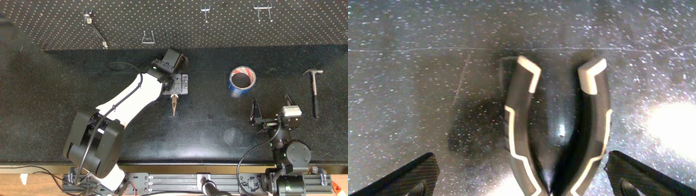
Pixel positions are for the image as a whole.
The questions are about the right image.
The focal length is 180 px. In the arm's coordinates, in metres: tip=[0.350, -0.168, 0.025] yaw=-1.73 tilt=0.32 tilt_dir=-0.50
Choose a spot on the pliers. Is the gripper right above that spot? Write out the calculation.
Pliers: pixel (517, 130)
Where the gripper would land: (518, 163)
Gap right in the picture ≈ -0.001 m
Gap up in the picture ≈ 0.020 m
Picture right, in the arm's axes = (cos(yaw), sin(yaw)) = (cos(-1.73), sin(-1.73)) = (-0.159, -0.987)
Picture up, in the arm's axes = (-sin(yaw), cos(yaw)) = (0.987, -0.159)
Move = gap right · picture right + gap up · picture up = -0.001 · (-0.159, -0.987) + 0.020 · (0.987, -0.159) = (0.020, -0.002) m
Target = tip + move = (0.350, -0.168) + (0.020, -0.002) = (0.370, -0.170) m
Length of the move = √(0.020² + (-0.002)²) = 0.02010 m
Lined up (within 0.02 m)? 0.02010 ≥ 0.02, so no
